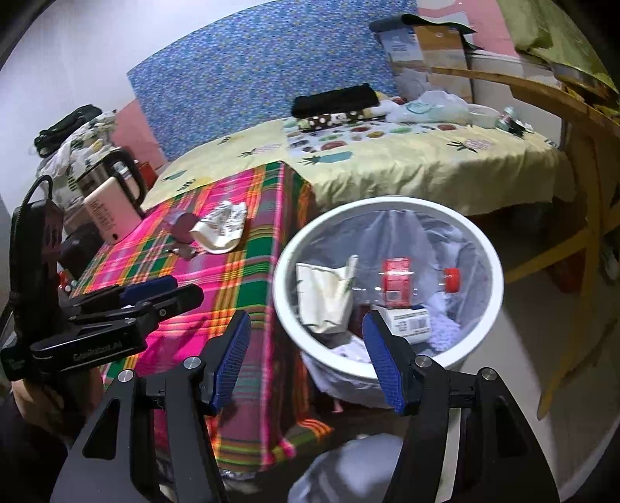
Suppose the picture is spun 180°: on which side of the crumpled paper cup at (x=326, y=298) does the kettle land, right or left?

Right.

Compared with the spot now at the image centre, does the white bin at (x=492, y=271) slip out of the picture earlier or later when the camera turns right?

Later.

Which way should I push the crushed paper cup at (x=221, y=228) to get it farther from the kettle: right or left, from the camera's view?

Right.

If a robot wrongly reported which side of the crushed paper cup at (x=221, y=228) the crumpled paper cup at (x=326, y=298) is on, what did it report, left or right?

Left.

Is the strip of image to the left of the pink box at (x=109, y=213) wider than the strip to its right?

No.

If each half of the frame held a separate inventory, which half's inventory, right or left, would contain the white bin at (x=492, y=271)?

Right.

